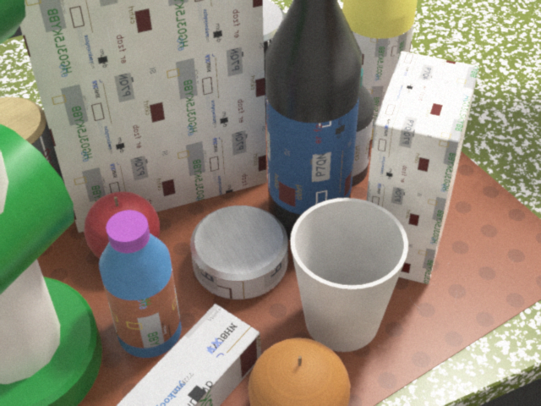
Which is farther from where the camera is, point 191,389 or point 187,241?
point 187,241

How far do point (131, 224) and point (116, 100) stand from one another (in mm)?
128

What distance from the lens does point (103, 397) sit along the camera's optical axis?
67.4cm

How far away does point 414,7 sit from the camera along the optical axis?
76.9cm

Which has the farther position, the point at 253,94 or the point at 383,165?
the point at 253,94

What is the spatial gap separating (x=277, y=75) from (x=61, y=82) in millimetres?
169

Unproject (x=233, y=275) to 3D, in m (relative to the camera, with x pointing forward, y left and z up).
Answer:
(0.711, 0.031, -0.061)

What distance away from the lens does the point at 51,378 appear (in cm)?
64.7

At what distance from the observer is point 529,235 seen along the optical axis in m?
0.780

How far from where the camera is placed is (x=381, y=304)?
0.653m

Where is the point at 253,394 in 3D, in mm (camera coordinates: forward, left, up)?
(621, 13, -140)

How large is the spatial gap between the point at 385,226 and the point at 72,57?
27.5 cm

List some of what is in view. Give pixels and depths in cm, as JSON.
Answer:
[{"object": "can", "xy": [239, 252], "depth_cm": 72.6}, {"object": "bottle", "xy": [139, 287], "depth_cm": 62.8}]

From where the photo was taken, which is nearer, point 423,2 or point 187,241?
point 187,241

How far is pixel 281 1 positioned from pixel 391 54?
0.933ft

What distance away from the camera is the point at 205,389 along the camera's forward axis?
633mm

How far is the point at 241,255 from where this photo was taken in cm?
72.4

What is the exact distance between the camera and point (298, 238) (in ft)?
2.162
